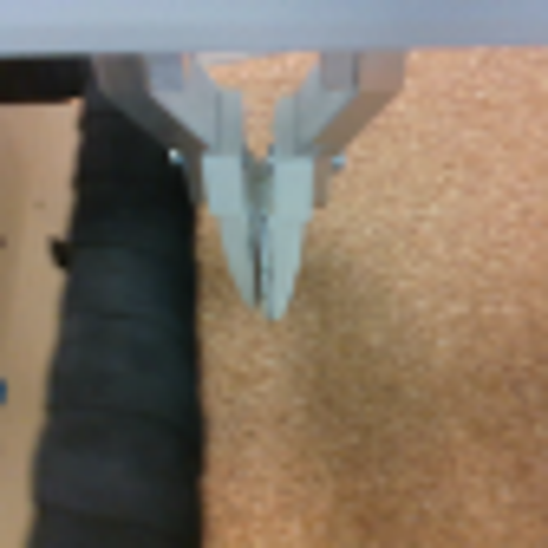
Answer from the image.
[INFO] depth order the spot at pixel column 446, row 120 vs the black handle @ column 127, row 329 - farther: spot at pixel column 446, row 120
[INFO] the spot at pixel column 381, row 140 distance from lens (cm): 37.0
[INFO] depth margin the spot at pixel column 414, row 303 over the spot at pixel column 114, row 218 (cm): 16.6
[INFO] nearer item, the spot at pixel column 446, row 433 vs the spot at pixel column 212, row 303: spot at pixel column 446, row 433
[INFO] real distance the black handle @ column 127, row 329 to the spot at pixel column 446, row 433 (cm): 18.2
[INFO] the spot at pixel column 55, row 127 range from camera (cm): 39.0
